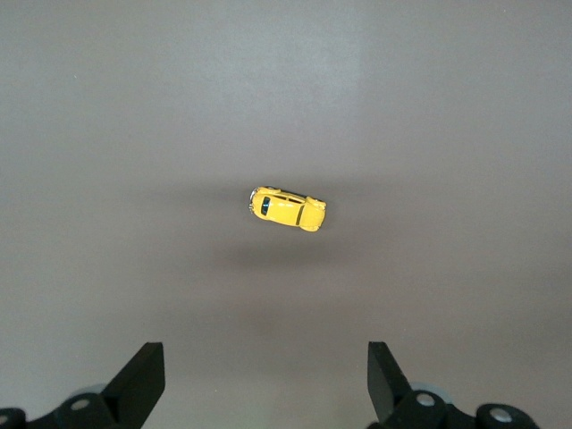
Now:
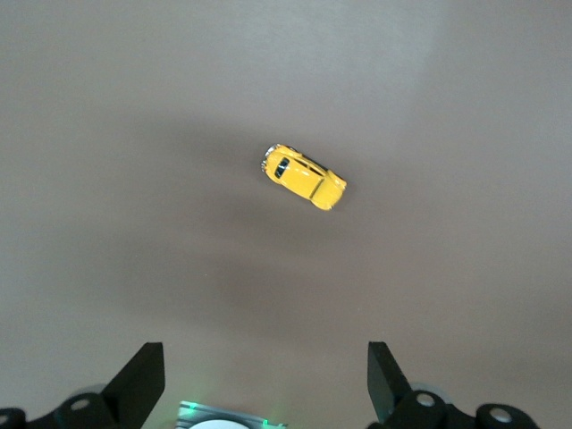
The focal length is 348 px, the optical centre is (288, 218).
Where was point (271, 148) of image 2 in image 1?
[253, 192]
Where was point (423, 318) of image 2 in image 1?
[437, 306]
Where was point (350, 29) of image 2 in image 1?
[289, 79]
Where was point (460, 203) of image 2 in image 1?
[432, 192]
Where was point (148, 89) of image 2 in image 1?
[142, 173]
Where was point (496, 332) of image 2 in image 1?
[512, 300]
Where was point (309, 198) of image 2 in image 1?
[297, 225]
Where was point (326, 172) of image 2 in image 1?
[305, 198]
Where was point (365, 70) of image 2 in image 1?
[312, 106]
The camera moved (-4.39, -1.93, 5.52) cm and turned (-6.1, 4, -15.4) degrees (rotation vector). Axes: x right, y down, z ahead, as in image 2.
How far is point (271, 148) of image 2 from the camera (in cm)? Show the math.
Same point in image 1: (253, 192)
Lens distortion: small
Corrected for the turn = (253, 192) rotated by (6.1, -4, 15.4) degrees = (241, 142)
Shift in x = 241 - 271 = -30 px
Pixels from centre = 241 - 288 = -47 px
Depth = (focal length * move right - pixels from centre * move ahead) / shift = (348 * (-4.39) - (-47) * 5.52) / (-30) = (-1527.72 - (-259.44)) / (-30) = -1268.28 / (-30) = 42.3 cm
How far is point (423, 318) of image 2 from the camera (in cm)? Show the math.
Same point in image 1: (437, 306)
Lens distortion: small
Corrected for the turn = (437, 306) rotated by (6.1, -4, 15.4) degrees = (384, 297)
Shift in x = 384 - 423 = -39 px
Pixels from centre = 384 - 288 = 96 px
Depth = (focal length * move right - pixels from centre * move ahead) / shift = (348 * (-4.39) - 96 * 5.52) / (-39) = (-1527.72 - 529.92) / (-39) = -2057.64 / (-39) = 52.8 cm
